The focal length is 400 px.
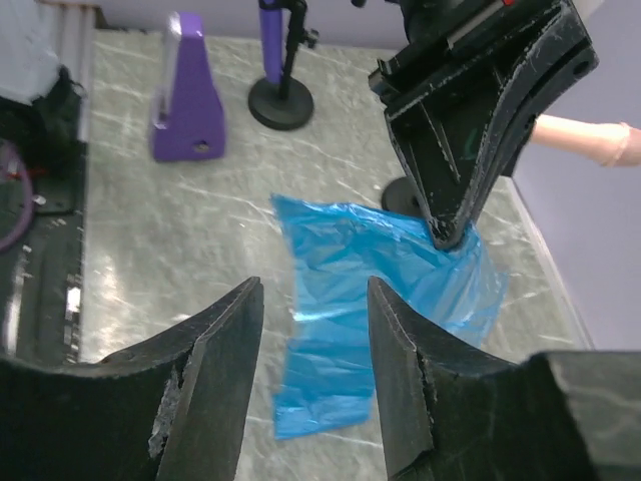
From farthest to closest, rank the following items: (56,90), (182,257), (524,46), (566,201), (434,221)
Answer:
1. (566,201)
2. (182,257)
3. (56,90)
4. (434,221)
5. (524,46)

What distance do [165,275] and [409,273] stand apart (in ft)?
1.27

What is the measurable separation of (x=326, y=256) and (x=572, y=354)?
7.82 inches

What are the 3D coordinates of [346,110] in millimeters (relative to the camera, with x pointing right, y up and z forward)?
(33, 232, 716)

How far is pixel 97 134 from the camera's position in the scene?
576 mm

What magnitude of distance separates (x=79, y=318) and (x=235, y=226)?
224 mm

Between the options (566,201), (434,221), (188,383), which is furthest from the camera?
(566,201)

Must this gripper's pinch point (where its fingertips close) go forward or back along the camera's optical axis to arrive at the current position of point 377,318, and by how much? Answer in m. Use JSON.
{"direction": "back", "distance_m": 0.028}

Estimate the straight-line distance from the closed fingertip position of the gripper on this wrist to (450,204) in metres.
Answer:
0.10

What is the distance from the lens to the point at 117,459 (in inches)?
2.20

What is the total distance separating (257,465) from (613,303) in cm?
57.7

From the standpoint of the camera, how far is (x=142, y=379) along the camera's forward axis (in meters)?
0.06

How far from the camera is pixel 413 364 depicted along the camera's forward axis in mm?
73

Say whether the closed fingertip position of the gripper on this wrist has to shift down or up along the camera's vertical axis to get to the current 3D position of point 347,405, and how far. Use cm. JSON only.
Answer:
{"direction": "down", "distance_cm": 18.2}

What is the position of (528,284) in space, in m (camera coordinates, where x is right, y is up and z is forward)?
(0.337, -0.077, 0.659)

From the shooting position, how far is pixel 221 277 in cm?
53.4

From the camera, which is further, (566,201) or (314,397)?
(566,201)

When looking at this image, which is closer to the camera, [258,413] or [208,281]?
[258,413]

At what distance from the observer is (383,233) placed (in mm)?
219

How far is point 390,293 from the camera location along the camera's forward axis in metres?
0.13

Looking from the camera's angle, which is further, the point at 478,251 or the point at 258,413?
the point at 258,413

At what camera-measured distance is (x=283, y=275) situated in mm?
557

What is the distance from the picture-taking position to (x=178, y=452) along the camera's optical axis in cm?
7.1

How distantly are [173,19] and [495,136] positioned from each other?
1.307 ft

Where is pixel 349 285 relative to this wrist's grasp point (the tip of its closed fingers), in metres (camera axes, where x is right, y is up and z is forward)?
(0.018, -0.010, 0.093)

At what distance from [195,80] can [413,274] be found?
39.5cm

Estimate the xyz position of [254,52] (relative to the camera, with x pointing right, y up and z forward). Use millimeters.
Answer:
(-134, 342, 721)
